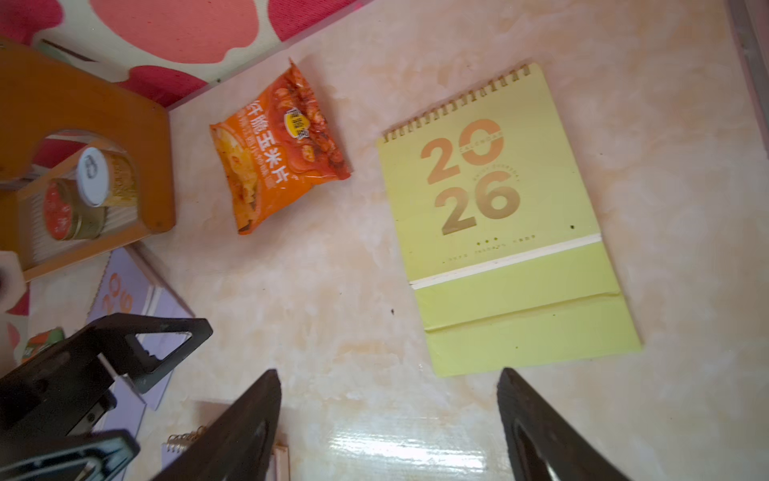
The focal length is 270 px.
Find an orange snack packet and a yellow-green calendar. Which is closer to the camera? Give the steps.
Orange snack packet: pixel (276, 147), depth: about 27.4 cm
Yellow-green calendar: pixel (511, 273), depth: about 22.0 cm
Compare the depths: 22.0 < 27.4
Answer: yellow-green calendar
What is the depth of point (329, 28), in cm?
31.4
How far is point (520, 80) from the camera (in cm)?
22.2
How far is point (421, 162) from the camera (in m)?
0.251
